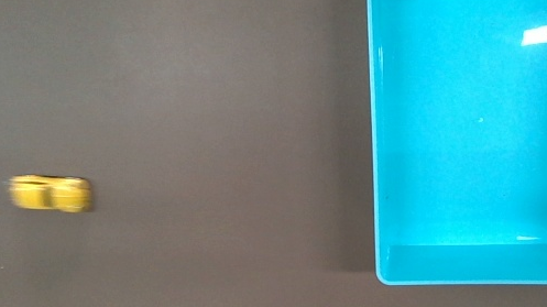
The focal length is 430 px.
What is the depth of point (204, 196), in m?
0.562
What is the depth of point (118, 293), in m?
0.614
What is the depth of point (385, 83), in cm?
49.6
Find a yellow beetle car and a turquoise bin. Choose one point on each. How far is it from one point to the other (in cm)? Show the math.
Yellow beetle car: pixel (46, 193), depth ~ 57.2 cm
Turquoise bin: pixel (509, 44), depth ~ 46.9 cm
Gap across the image ~ 60.0 cm
Depth gap = 57.2 - 46.9 = 10.3 cm
Total distance = sqrt(gap across the image**2 + depth gap**2) = sqrt(60.0**2 + 10.3**2) = 60.9 cm
